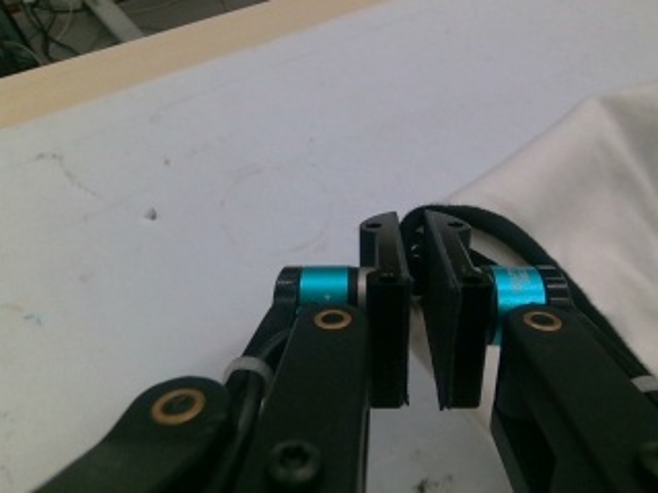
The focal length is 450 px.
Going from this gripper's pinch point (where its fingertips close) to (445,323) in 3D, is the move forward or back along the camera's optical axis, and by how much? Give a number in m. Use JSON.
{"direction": "back", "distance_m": 0.023}

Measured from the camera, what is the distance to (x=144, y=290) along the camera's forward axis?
0.182m

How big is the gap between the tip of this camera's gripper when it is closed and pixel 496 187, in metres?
0.097

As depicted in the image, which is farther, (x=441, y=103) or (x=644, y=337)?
(x=441, y=103)

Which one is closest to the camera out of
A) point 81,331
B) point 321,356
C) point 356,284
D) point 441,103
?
point 321,356

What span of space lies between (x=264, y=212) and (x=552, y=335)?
0.503ft

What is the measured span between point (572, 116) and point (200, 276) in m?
0.191

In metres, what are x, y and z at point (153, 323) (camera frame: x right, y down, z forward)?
(-0.065, 0.029, 0.173)

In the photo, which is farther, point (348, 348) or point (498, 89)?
point (498, 89)

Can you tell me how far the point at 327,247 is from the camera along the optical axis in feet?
0.630

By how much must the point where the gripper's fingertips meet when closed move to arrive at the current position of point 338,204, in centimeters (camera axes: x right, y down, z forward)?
(-1.6, -2.7, 9.4)

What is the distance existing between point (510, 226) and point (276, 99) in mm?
148

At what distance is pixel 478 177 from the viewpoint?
215 mm

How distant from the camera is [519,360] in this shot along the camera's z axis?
0.221 ft

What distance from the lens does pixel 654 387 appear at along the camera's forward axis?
61mm

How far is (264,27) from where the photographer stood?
294 millimetres

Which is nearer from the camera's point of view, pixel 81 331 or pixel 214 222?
pixel 81 331

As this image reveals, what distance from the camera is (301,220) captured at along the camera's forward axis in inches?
7.89

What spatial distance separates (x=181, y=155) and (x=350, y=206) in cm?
8.8

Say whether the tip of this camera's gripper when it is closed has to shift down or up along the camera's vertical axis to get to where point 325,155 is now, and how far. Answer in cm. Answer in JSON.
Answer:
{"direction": "up", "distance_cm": 5.3}

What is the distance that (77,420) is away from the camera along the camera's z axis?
0.154m

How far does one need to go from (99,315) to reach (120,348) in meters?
0.017

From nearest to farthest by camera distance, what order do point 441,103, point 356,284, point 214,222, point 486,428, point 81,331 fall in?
point 356,284 < point 486,428 < point 81,331 < point 214,222 < point 441,103

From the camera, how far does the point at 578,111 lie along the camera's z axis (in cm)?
21.1

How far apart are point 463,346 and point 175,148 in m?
0.187

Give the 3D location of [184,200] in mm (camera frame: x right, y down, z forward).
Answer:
(-65, -21, 208)

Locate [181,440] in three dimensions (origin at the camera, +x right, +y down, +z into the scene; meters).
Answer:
(-0.017, 0.023, 0.054)
